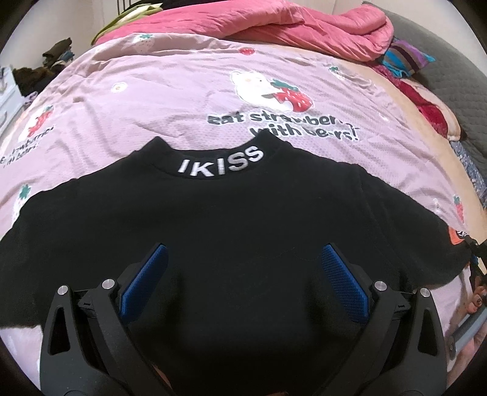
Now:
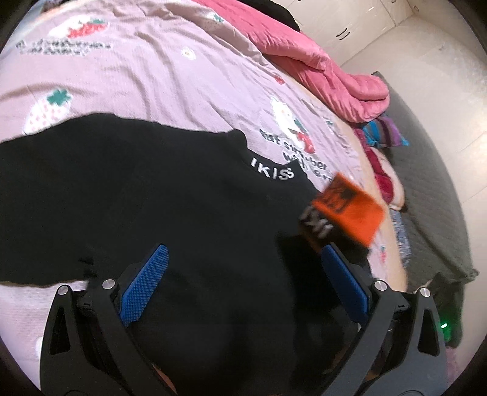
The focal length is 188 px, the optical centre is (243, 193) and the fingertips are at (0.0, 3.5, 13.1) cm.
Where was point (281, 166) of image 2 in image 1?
[233, 150]
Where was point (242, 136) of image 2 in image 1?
[161, 141]
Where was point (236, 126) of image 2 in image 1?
[166, 131]
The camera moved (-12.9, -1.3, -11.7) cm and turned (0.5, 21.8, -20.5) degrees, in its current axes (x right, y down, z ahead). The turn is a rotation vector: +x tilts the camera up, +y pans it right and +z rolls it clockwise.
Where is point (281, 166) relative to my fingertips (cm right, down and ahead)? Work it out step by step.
Same point in image 1: (233, 150)
Lens distortion: small
Without the rotation = (233, 150) rotated by (-0.5, -21.8, 20.5) degrees = (175, 134)
Disparity in x = 175 - 281 = -106 px
Pixels from centre = 175 - 243 = -68 px
Depth = (focal length × move right - pixels from centre × move ahead) / disparity = (188 × (-12.9) - (-68) × (-11.7)) / (-106) = (-2425.2 - 795.6) / (-106) = -3220.8 / (-106) = 30.4 cm
Right of the camera ≈ 6.3 cm
Down from the camera ≈ -4.5 cm
Offset = (right, down, depth) - fingertips = (6.3, -4.5, 30.4) - (0.0, 3.5, 13.1) = (6.3, -8.0, 17.3) cm
If I closed now, would that point be between the fingertips? no
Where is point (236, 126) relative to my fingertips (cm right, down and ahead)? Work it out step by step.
Same point in image 1: (166, 131)
Lens distortion: large, but it has little effect on this depth
Without the rotation = (166, 131) rotated by (-0.5, -21.8, 20.5) degrees = (101, 74)
Disparity in x = 101 - 236 = -135 px
Pixels from centre = 101 - 243 = -142 px
Depth = (focal length × move right - pixels from centre × move ahead) / disparity = (188 × (-12.9) - (-142) × (-11.7)) / (-135) = (-2425.2 - 1661.4) / (-135) = -4086.6 / (-135) = 30.3 cm
Right of the camera ≈ -1.2 cm
Down from the camera ≈ -11.4 cm
Offset = (right, down, depth) - fingertips = (-1.2, -11.4, 30.3) - (0.0, 3.5, 13.1) = (-1.2, -14.9, 17.2) cm
If I closed now, would that point be between the fingertips? no
